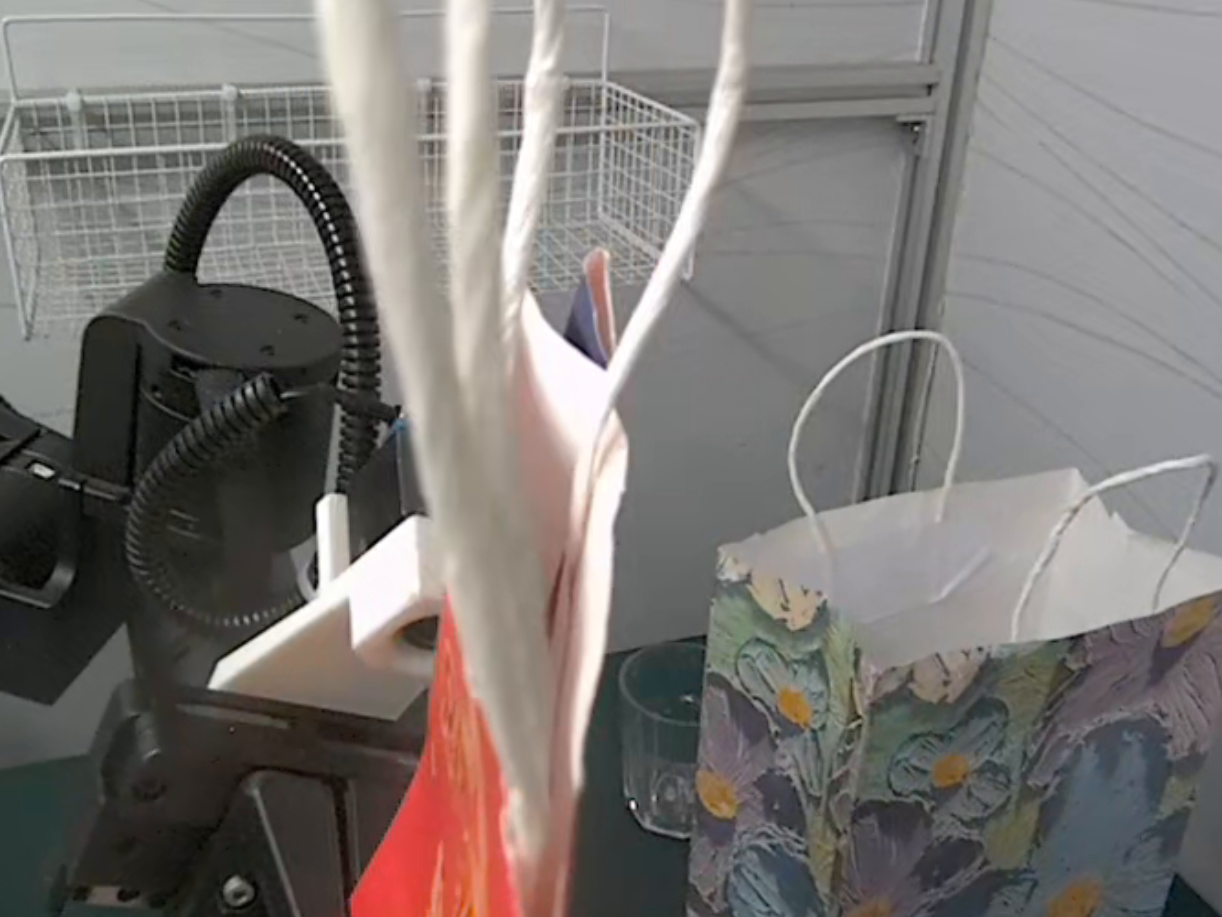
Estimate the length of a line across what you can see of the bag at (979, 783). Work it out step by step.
Physical size ≈ 24.1 cm
Opposite edges: (703, 703), (1181, 842)
Size in pixels = √((1181 - 703)² + (842 - 703)²) = 498 px
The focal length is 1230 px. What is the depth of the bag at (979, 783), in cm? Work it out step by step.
Distance = focal length · physical size / size in pixels = 1230 · 24.1 / 498 = 59.5 cm
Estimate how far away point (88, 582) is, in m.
0.368
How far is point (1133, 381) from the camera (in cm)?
78.3
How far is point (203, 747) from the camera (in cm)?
28.9
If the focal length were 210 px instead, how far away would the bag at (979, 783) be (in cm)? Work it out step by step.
Distance = focal length · physical size / size in pixels = 210 · 24.1 / 498 = 10.2 cm
